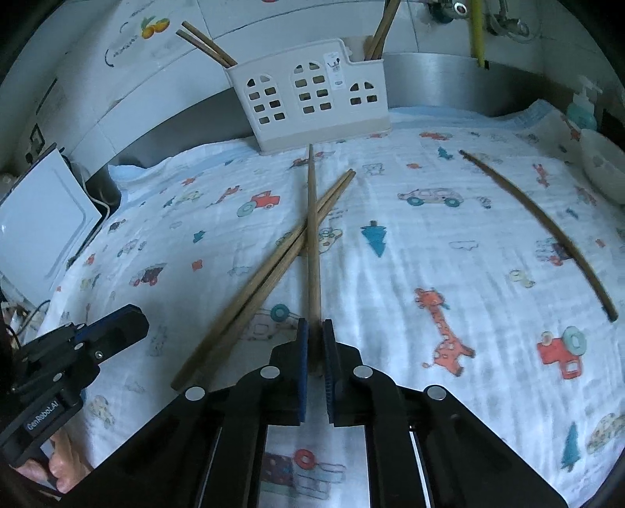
closer one? the spot at pixel (509, 210) / the spot at pixel (334, 380)
Answer: The spot at pixel (334, 380)
Guess how far the spot at pixel (454, 301) is from the lens. Roughly is fine.
Answer: 118 millimetres
Locate a light wooden chopstick and estimate the distance from the camera (mm).
Answer: (312, 234), 173 millimetres
